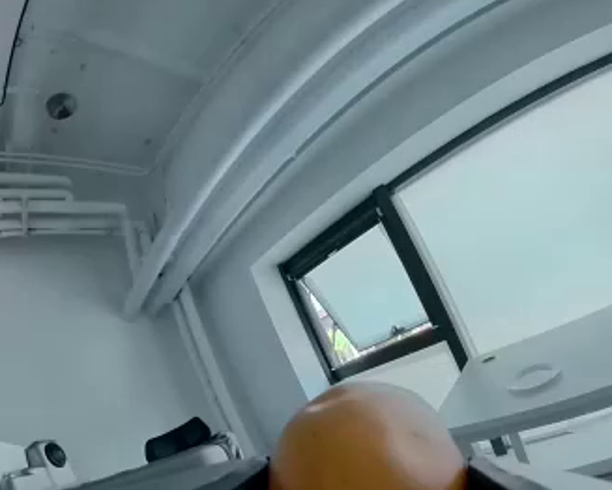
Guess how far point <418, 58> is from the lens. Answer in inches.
Maybe 43.7 in.
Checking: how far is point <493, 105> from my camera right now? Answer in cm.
114.9 cm or so.
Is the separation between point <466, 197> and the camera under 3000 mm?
yes
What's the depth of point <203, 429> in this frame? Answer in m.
Its depth is about 1.224 m.
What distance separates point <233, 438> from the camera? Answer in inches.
Estimated at 47.5 in.
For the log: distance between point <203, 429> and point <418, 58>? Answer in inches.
That's roughly 78.2 in.
